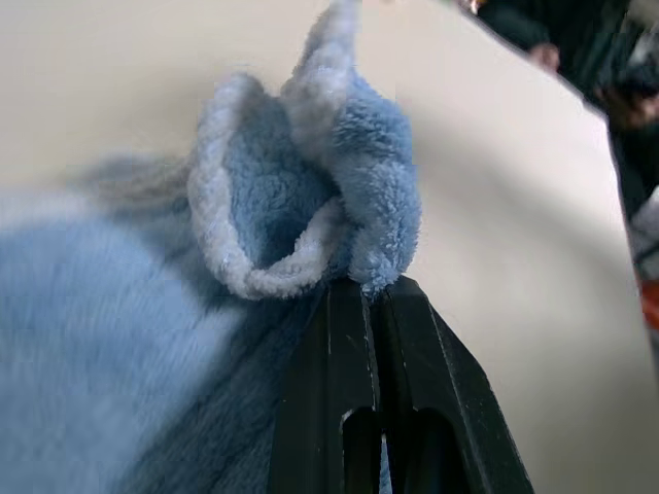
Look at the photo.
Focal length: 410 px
Estimate the camera's range to pixel (173, 228).
(a) 22.1 cm (b) 7.1 cm (c) 15.2 cm (d) 10.4 cm
d
Do you think pixel (207, 221) or pixel (507, 324) is closer to the camera?
(a) pixel (507, 324) (b) pixel (207, 221)
b
Checking: how far is pixel (366, 193) from my camera right now?
(a) 3.7 cm (b) 8.1 cm (c) 17.8 cm
b
Pixel (377, 319): less than 5 cm from camera?
(a) No (b) Yes
a
please estimate depth for pixel (379, 214)
(a) 8.1 cm (b) 37.8 cm (c) 17.5 cm (d) 81.6 cm
a
Estimate depth: pixel (208, 346).
(a) 12.3 cm (b) 8.7 cm (c) 17.4 cm
b
distance pixel (377, 319) and pixel (207, 221)
(a) 2.4 cm (b) 4.3 cm
b
How distant is pixel (379, 214) from pixel (507, 324)?
(a) 30.7 cm (b) 14.3 cm
b
